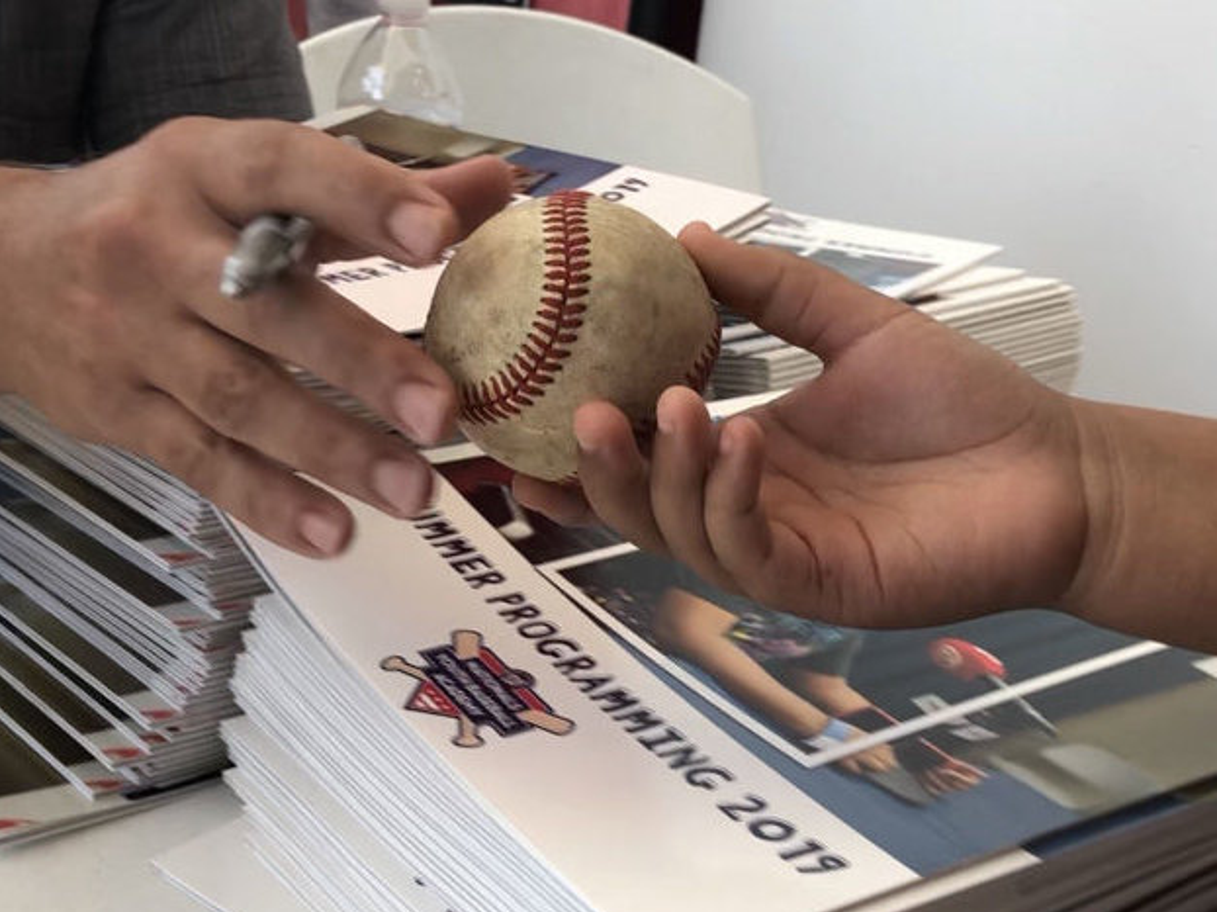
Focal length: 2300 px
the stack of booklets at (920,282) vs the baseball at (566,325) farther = stack of booklets
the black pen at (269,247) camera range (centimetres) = 55.5
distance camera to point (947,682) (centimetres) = 61.6
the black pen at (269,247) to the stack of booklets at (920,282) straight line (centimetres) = 36.0
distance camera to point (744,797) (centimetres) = 56.3
